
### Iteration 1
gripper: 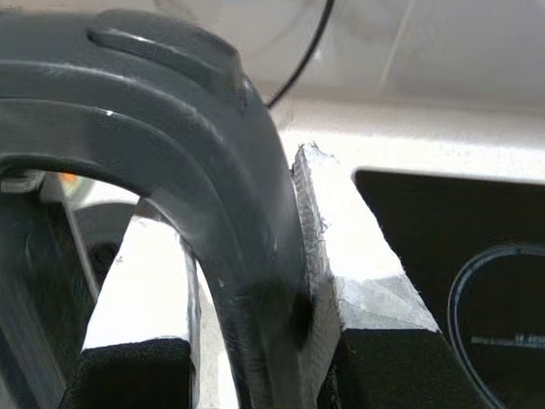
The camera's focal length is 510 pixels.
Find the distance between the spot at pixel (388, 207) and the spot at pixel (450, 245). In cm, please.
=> They're about 6.6 cm apart.

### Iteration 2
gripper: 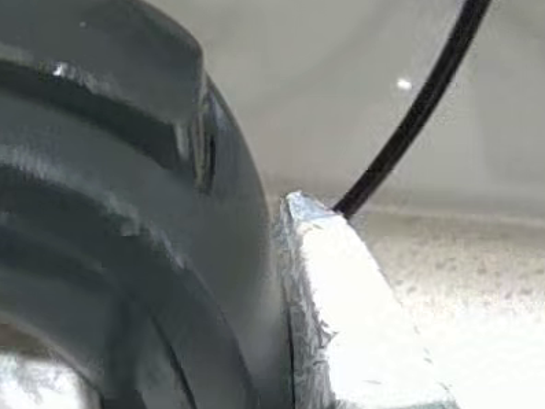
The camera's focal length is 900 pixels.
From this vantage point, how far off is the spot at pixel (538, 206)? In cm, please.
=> Roughly 37.1 cm.
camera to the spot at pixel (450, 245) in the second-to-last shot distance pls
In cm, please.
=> Approximately 50.6 cm.
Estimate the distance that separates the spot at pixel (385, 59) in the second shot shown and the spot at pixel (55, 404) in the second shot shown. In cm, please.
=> 25.5 cm or so.

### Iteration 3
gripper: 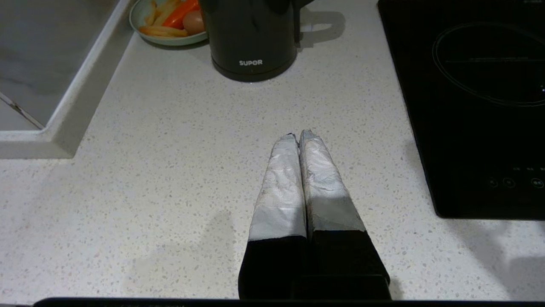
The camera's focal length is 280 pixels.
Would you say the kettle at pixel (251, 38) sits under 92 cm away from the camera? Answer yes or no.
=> Yes
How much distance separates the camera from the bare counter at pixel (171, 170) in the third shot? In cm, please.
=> 36.2 cm.
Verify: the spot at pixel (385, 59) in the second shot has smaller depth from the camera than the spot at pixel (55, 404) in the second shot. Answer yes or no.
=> No

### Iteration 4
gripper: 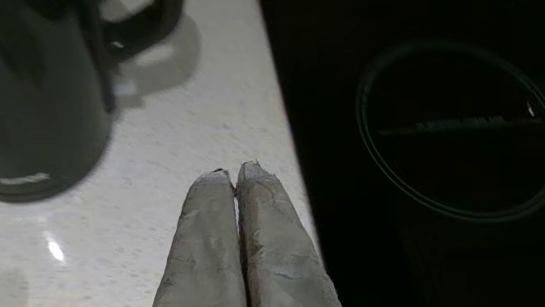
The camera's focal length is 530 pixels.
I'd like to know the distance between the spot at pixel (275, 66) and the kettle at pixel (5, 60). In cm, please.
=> Somewhere around 28.1 cm.
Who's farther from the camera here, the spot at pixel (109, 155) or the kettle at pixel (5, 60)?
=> The spot at pixel (109, 155) is the farther one.
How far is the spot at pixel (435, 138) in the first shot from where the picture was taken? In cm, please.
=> Roughly 58.6 cm from the viewpoint.
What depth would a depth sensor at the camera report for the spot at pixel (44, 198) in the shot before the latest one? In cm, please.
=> Roughly 35.0 cm.
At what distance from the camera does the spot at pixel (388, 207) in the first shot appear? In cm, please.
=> Approximately 52.6 cm.
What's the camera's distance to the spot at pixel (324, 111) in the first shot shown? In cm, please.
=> The depth is 57.3 cm.
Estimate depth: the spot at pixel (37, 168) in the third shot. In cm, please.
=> The spot at pixel (37, 168) in the third shot sits about 37.5 cm away.
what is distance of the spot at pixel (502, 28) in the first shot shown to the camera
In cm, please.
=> 50.8 cm from the camera.
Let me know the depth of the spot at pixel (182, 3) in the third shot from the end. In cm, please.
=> Depth: 31.3 cm.
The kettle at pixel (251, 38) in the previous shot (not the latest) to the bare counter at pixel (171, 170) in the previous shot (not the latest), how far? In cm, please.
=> That's roughly 20.7 cm.
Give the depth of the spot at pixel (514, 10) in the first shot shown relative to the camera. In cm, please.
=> Roughly 49.4 cm.
